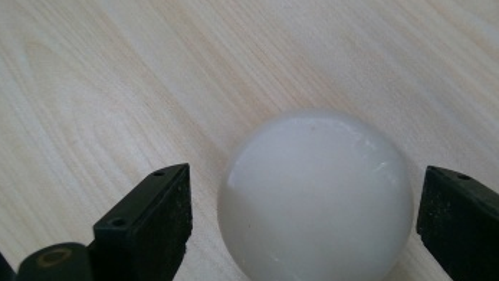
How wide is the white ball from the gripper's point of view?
6.3 centimeters.
